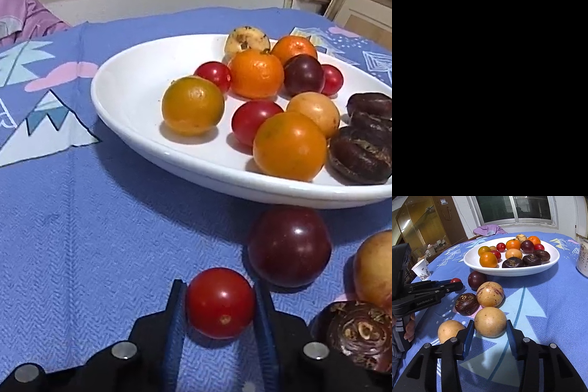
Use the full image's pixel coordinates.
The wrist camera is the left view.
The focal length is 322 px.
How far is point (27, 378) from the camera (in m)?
0.062
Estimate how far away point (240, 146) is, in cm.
20.0
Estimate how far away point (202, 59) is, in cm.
29.1
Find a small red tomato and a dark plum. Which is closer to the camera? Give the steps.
Small red tomato: pixel (220, 303), depth ≈ 11.0 cm
Dark plum: pixel (288, 246), depth ≈ 13.3 cm
Depths: 11.0 < 13.3
Answer: small red tomato
